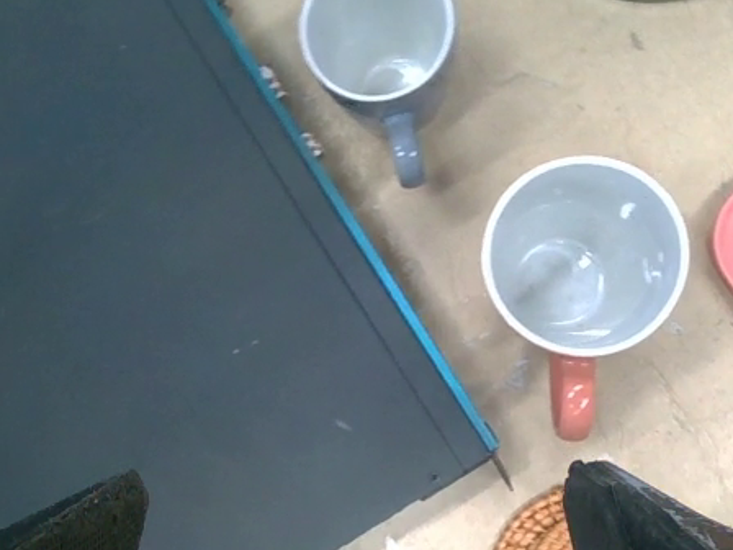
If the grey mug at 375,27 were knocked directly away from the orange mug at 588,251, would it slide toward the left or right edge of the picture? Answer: left
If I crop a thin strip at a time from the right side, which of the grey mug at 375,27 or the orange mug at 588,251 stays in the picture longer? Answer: the grey mug
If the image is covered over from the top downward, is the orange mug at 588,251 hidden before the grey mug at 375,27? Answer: no
